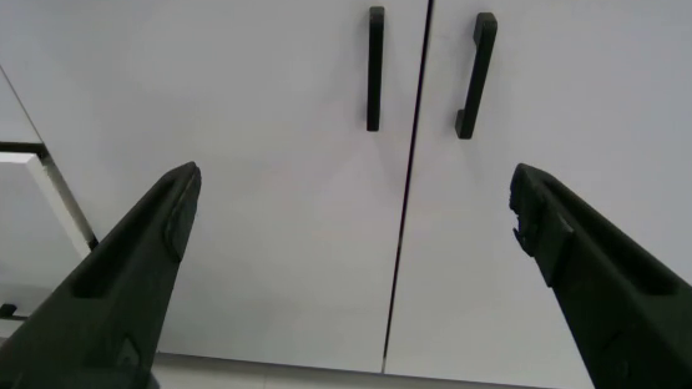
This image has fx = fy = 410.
Measured from the camera, the point at column 508, row 20 is 33.9 cm away.
In the comparison between the point at column 667, row 4 and the point at column 89, row 187, the closer to the camera is the point at column 667, row 4.
The point at column 323, row 135 has a depth from the camera of 41.7 cm.
